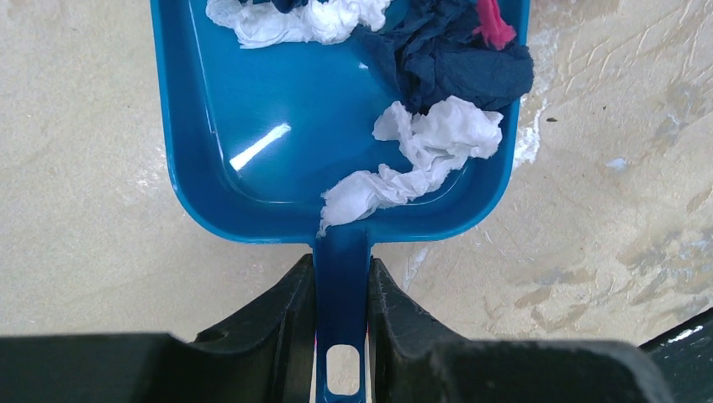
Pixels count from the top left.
1. Depth reading at the beige table located at x=76, y=185 (m)?
Estimated at 0.143 metres.
2. camera to the surface at x=248, y=342 distance pls
[m]
The depth is 0.067 metres.
3. Looking at this photo, what's the depth of the blue dustpan located at x=253, y=126 (m)?
The blue dustpan located at x=253, y=126 sits about 0.138 metres away.
